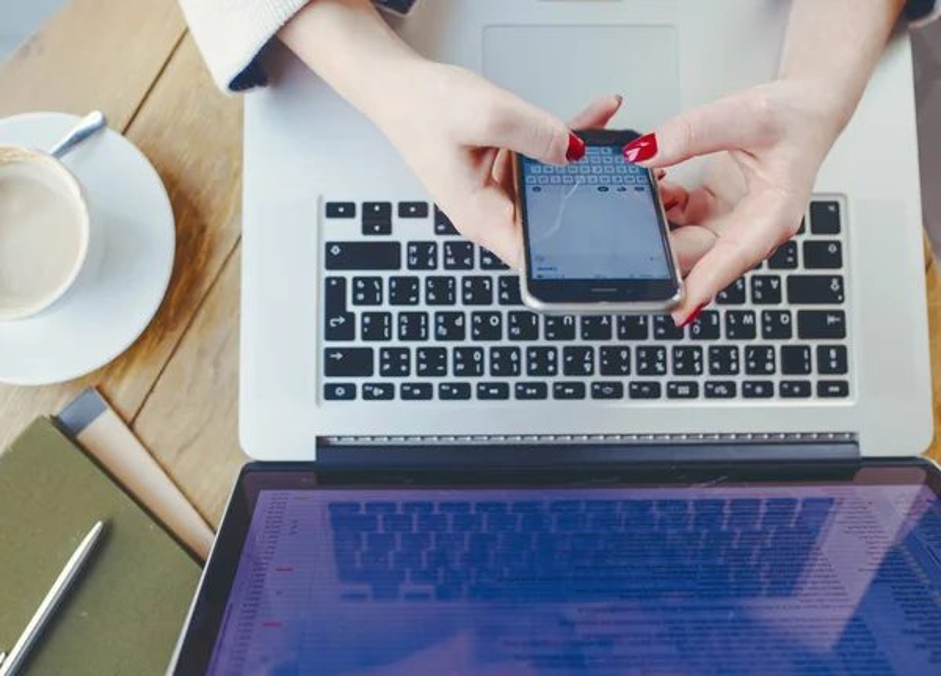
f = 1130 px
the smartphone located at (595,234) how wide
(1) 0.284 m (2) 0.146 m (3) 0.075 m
3
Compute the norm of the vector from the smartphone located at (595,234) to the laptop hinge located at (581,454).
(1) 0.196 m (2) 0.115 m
2
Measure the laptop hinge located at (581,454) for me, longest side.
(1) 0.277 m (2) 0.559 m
1
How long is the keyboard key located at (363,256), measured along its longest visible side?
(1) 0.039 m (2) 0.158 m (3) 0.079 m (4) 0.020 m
1
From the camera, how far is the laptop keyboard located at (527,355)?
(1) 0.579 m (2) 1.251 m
1
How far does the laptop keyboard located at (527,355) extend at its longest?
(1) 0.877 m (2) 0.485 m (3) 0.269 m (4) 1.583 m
3
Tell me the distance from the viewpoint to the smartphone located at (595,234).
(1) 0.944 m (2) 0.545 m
2
